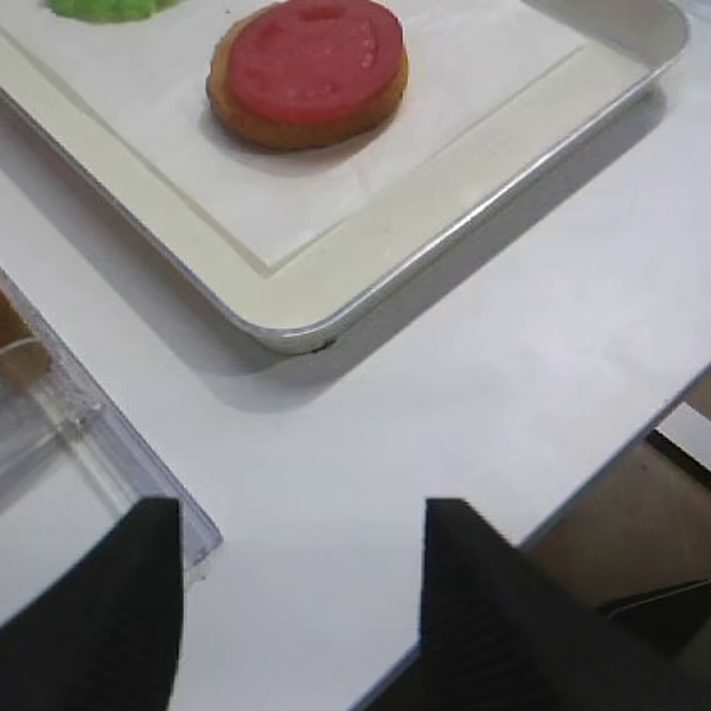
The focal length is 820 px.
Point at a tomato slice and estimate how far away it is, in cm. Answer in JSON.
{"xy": [315, 56], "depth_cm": 38.4}
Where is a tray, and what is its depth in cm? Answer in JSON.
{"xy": [467, 203], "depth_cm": 36.0}
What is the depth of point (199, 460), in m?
0.31
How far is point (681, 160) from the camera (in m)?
0.36
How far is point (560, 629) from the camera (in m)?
0.08
